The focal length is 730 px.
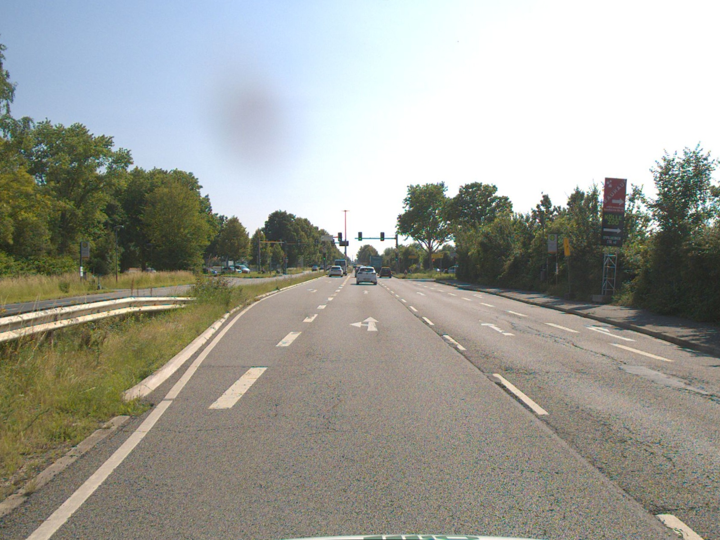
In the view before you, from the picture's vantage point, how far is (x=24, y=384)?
8035mm

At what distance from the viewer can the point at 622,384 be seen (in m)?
10.2

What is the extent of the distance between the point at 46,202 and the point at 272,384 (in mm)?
61621

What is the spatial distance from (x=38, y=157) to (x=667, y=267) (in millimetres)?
72321

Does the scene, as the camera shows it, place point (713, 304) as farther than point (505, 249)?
No

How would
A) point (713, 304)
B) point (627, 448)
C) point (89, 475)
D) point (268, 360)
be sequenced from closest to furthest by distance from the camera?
point (89, 475) → point (627, 448) → point (268, 360) → point (713, 304)

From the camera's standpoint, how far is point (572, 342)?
52.4 ft

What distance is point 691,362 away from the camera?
43.0 ft

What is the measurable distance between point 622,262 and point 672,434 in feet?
91.4

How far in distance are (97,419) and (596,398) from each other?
586 centimetres

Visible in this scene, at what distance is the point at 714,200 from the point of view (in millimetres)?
20523

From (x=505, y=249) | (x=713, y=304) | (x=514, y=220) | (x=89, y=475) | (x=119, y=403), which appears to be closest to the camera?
(x=89, y=475)

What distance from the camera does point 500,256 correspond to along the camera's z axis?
187 feet

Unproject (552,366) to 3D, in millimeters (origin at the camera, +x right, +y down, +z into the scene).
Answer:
(3180, 1515, 11939)

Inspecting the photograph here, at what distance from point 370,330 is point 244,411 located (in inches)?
378

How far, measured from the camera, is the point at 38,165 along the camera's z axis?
7912 cm

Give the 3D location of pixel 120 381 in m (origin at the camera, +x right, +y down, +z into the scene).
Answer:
(-3.15, 1.41, 9.69)

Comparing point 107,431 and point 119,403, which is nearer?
point 107,431

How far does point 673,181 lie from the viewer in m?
24.7

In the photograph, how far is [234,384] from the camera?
9.90 metres

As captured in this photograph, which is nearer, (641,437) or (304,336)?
(641,437)

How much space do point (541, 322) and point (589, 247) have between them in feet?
56.8

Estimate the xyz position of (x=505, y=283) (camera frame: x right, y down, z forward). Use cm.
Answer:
(1081, 95, 5360)
